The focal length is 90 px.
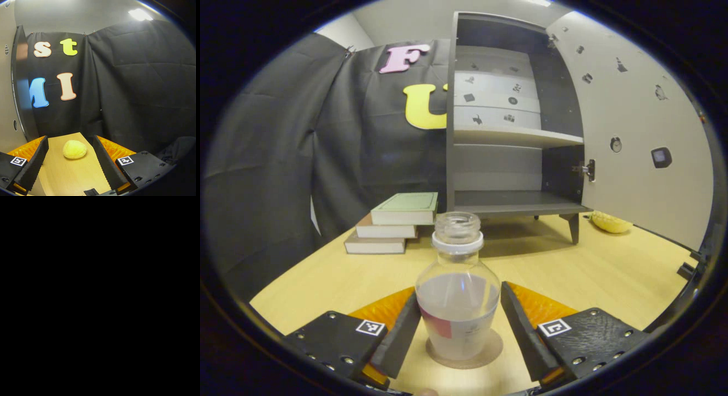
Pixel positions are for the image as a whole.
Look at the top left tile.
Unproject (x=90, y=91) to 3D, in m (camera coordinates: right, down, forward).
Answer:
(-0.082, -0.077, 0.994)

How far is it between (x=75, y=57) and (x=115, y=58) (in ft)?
1.514

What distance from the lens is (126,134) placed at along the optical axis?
79.5 cm

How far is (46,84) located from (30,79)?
0.556 feet

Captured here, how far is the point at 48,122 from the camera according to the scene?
0.804 meters

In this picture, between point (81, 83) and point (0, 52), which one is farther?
point (81, 83)

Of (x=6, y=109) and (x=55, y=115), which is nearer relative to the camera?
(x=6, y=109)

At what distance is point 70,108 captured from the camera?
0.938m

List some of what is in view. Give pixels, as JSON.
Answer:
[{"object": "worktop", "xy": [69, 175]}]

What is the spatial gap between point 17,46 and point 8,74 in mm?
154

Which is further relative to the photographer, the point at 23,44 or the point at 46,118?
the point at 46,118

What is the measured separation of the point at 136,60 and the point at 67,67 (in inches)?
27.00

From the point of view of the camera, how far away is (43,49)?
711 mm

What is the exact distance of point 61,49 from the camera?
84.3cm

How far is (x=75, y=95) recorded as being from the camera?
0.965 metres

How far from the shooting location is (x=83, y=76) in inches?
38.14

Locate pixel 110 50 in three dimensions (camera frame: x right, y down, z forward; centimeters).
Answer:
(16.0, -53.4, 82.1)

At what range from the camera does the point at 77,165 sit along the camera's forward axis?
0.438 metres
